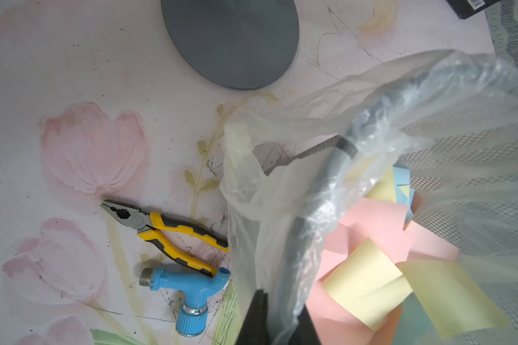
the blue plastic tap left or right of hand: left
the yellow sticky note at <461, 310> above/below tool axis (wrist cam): 87 millimeters down
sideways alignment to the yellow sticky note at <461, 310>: 154 millimeters to the right
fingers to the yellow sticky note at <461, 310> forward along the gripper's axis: 54 millimeters
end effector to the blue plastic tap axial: 136 millimeters
